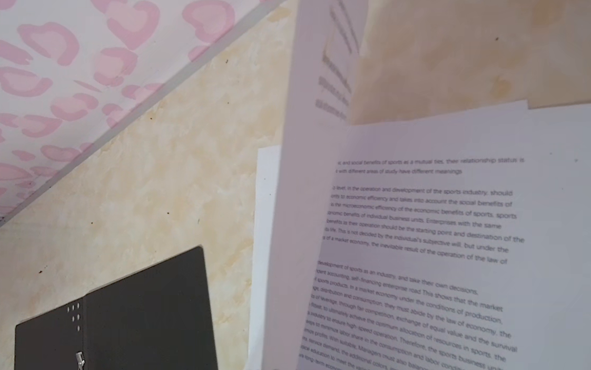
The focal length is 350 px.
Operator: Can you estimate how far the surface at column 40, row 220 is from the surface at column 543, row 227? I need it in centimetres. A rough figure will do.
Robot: Somewhere around 72 centimetres.
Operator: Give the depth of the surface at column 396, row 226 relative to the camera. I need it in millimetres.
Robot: I'd say 261 millimetres.
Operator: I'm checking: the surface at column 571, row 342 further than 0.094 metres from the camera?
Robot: yes
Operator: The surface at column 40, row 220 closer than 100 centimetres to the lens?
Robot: yes
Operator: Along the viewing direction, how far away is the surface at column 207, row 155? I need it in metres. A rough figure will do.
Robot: 0.38 metres, roughly.
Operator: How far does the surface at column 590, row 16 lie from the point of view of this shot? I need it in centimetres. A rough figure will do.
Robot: The surface at column 590, row 16 sits about 22 centimetres away.
